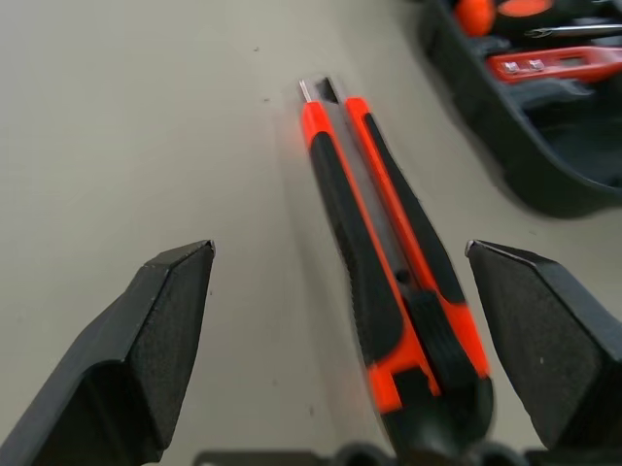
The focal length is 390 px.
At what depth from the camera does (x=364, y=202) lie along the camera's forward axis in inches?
6.05

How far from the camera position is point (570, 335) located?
0.064 metres

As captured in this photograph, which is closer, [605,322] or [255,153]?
[605,322]

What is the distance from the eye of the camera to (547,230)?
0.160 metres

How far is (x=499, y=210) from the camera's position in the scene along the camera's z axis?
16.1 centimetres

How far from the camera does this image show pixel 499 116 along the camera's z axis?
164 millimetres

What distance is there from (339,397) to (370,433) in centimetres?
1.4

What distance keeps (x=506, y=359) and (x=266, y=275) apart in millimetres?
76

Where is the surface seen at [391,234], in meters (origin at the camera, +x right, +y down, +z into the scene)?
(0.031, 0.000, 0.148)

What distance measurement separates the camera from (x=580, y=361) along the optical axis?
0.062 meters

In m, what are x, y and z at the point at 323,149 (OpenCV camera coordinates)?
(0.005, -0.035, 0.159)

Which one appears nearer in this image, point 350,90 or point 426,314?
point 426,314

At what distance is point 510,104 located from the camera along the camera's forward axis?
15.9cm

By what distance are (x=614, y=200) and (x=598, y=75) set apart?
8.0 centimetres

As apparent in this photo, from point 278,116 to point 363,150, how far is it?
0.131ft

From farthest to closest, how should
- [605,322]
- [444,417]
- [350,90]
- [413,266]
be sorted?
[350,90] > [413,266] > [444,417] > [605,322]

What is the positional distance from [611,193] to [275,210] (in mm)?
130

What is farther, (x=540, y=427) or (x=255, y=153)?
(x=255, y=153)

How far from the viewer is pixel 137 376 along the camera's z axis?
60mm

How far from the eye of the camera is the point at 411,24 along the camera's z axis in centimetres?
21.5

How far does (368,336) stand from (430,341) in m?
0.020

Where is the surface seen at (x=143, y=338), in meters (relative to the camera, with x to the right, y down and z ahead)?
(-0.027, 0.017, 0.062)

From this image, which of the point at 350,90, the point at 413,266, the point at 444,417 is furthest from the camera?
the point at 350,90
